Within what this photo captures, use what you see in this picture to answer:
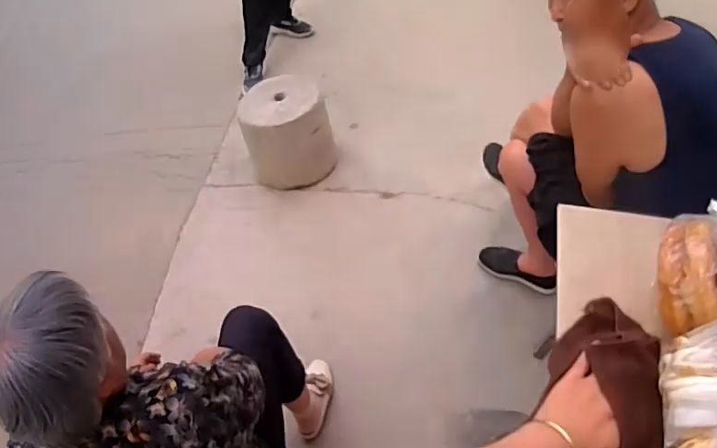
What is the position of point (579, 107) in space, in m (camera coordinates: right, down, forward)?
(0.362, -0.204, 0.887)

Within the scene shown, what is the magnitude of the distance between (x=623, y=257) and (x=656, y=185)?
1.273ft

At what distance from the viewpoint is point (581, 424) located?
432 mm

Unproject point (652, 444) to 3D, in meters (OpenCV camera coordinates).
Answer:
(0.256, 0.192, 0.422)

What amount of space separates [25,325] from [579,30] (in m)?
0.908

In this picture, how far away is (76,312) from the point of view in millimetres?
611

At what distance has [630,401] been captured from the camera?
1.459 feet

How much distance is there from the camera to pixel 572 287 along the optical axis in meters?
0.565

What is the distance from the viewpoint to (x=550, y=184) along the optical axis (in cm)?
120.5

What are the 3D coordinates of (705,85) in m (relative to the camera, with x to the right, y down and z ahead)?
(0.584, -0.261, 0.826)

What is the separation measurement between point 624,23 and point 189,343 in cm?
153.4

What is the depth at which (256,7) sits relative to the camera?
2557 millimetres

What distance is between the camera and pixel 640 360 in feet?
1.563

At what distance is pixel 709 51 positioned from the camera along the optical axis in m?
0.868

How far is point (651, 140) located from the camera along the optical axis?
834 millimetres
